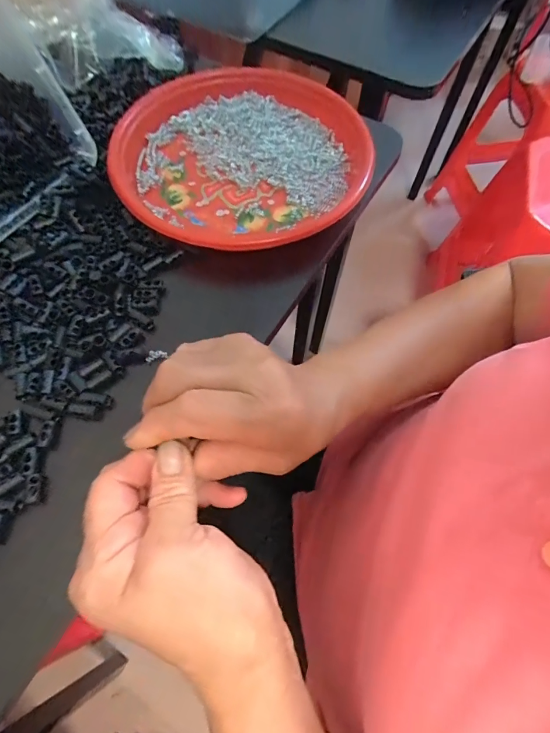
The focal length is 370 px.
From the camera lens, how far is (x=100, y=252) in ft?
1.000

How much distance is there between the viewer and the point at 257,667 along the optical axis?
0.512 ft

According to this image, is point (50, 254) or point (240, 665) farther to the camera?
point (50, 254)

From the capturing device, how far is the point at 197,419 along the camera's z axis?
17.8 centimetres

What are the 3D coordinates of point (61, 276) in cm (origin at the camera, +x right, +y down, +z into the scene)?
(-16.5, -7.0, 28.9)

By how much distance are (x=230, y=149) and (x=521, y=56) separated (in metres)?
1.012

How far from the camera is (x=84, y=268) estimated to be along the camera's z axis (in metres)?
0.296

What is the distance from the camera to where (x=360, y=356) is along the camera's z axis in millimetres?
290

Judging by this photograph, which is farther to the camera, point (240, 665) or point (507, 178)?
point (507, 178)

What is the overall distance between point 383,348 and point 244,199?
189mm

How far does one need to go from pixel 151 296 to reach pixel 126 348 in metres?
0.050

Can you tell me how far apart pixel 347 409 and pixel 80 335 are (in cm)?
20.0

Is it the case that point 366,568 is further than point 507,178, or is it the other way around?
point 507,178

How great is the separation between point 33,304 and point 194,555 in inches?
9.26

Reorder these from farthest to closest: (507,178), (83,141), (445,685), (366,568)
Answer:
(507,178), (83,141), (366,568), (445,685)

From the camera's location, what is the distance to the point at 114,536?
16.6 centimetres

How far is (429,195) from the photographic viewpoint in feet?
4.872

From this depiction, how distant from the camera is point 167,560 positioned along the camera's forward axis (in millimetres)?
152

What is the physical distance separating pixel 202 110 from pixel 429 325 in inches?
12.76

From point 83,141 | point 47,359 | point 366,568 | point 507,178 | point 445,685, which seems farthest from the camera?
point 507,178

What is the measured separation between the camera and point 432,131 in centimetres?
118.2

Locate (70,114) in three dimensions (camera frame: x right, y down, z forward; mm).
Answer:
(-170, -209, 309)

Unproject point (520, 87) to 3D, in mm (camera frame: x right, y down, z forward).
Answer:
(665, -755, 1011)
